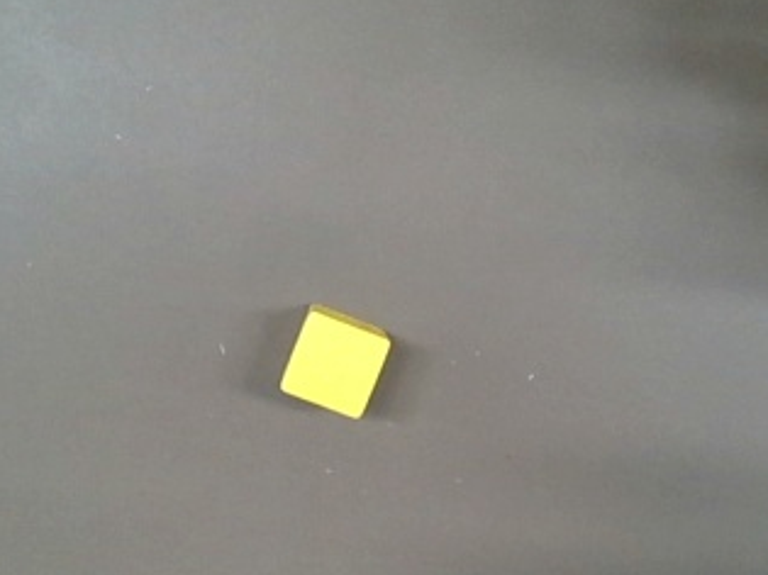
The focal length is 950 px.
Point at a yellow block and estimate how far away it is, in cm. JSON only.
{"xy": [337, 356], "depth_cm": 53.9}
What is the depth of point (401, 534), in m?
0.598
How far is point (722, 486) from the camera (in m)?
0.590
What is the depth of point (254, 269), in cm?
58.0
